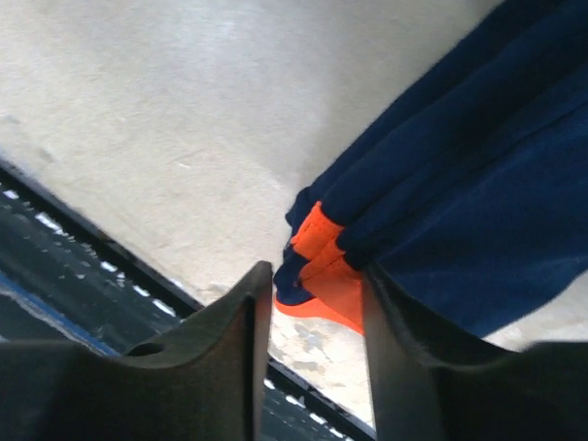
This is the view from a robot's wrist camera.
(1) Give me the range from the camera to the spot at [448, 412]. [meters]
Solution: It's about 0.053m away.
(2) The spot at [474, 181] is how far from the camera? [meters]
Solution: Its depth is about 0.124m.
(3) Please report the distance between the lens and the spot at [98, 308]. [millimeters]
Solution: Looks like 244mm.
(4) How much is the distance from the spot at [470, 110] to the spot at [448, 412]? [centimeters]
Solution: Estimated: 9.6cm.
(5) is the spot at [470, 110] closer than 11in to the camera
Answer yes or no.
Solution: yes
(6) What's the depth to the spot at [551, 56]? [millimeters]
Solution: Somewhere near 113mm.
